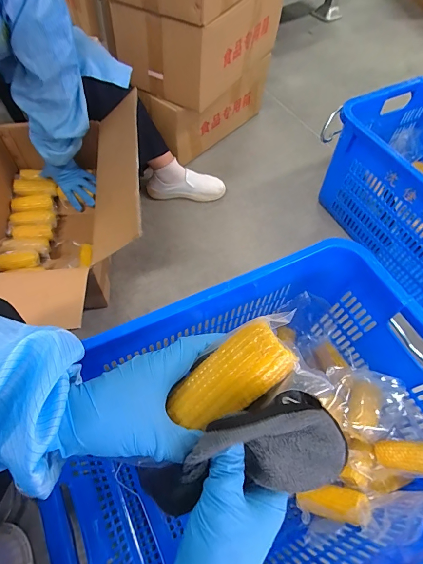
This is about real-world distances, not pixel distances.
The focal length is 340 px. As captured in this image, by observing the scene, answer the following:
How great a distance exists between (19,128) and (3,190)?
0.17 metres

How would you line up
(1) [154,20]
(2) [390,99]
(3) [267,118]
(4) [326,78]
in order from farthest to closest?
(4) [326,78] → (3) [267,118] → (2) [390,99] → (1) [154,20]

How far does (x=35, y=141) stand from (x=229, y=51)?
0.56 metres

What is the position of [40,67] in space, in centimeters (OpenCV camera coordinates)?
(-37.3, -46.7, 69.9)

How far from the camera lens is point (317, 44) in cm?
170.9

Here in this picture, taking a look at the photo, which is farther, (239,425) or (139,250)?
(139,250)

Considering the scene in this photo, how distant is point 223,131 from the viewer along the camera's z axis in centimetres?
121.7

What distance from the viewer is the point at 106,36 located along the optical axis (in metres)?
1.30

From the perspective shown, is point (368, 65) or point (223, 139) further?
point (368, 65)

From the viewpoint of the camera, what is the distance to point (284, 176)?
116.8 cm

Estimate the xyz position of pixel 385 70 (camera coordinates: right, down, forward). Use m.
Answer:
(0.733, -0.906, 1.516)

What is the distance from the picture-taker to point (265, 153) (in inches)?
48.29

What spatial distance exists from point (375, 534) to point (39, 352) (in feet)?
1.81

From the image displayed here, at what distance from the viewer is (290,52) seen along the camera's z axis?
1614 mm

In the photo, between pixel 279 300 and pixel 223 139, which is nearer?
pixel 279 300

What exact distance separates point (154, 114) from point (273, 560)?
3.686 ft

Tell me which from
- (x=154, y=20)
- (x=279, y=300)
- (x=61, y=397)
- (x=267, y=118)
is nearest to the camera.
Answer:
(x=61, y=397)

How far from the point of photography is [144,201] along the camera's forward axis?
104.3 cm

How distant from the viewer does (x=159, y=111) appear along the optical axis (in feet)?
3.34

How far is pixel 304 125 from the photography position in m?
1.32

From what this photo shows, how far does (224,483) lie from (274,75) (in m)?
1.60

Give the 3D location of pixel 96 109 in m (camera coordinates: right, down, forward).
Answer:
(-0.306, -0.454, 0.861)

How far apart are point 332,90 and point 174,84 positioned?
832 millimetres
